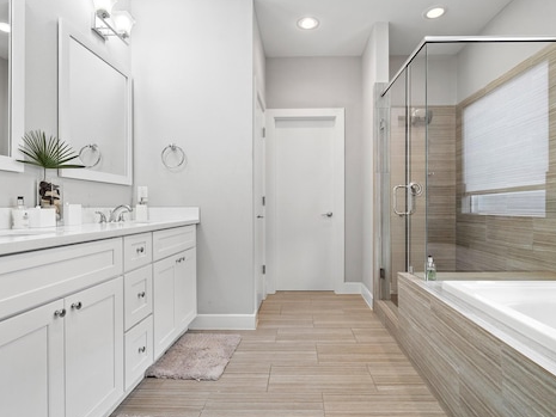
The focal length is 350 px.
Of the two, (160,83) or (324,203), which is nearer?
(160,83)

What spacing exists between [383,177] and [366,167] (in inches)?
20.0

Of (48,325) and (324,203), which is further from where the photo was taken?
(324,203)

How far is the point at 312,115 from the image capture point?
377 cm

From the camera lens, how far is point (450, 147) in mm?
2072

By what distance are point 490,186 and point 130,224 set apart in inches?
84.9

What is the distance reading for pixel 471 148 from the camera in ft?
6.72

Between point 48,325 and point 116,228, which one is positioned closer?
point 48,325

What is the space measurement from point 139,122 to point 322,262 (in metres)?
2.33

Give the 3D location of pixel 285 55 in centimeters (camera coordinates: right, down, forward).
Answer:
(9, -168, 379)

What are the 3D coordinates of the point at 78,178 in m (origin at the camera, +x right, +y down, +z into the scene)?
(-1.16, -0.18, 2.10)

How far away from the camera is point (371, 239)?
10.9ft

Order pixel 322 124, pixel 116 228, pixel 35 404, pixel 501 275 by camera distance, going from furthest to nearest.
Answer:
pixel 322 124 → pixel 501 275 → pixel 116 228 → pixel 35 404

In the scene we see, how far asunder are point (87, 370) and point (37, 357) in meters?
0.30

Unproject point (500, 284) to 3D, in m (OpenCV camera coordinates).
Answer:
(1.16, 0.40, 1.77)

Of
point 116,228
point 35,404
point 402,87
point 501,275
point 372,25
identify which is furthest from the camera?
point 372,25

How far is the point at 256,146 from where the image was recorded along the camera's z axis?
9.92 feet

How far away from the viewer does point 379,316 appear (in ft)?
9.63

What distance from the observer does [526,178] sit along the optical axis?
1.98 meters

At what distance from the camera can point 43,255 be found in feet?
3.65

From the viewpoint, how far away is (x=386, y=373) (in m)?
1.99

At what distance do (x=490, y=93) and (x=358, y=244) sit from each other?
82.6 inches

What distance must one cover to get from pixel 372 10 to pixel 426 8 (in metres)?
0.45
